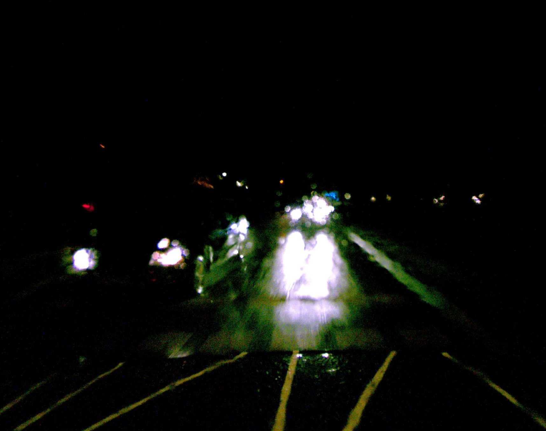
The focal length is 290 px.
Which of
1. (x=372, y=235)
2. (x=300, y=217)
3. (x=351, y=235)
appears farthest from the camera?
(x=300, y=217)

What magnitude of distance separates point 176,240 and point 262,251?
5.27 metres

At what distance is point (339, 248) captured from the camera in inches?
357

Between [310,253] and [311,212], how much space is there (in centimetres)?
897

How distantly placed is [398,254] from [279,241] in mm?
5511

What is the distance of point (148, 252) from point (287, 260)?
433 cm

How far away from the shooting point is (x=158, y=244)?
4423 millimetres

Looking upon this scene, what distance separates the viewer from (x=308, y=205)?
1763 cm

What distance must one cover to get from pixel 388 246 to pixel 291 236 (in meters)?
5.84

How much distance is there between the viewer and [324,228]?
14.1 metres

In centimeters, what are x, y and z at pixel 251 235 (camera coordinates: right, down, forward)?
(-101, 99, 1414)

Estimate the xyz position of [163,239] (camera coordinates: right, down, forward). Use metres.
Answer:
(-1.63, 0.35, 4.47)

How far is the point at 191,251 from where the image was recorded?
14.9 ft

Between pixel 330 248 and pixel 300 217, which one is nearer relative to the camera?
pixel 330 248

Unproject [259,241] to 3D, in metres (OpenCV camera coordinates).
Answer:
(-0.54, 1.08, 11.93)

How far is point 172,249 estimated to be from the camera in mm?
4487

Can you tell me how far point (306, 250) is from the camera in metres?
8.83

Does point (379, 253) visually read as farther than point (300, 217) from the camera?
No

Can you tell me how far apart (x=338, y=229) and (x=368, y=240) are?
451cm

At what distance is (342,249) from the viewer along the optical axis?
342 inches

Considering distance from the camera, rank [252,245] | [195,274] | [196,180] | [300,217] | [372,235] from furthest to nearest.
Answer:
[196,180]
[300,217]
[252,245]
[372,235]
[195,274]

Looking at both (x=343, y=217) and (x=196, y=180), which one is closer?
(x=343, y=217)

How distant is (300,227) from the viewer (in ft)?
50.1
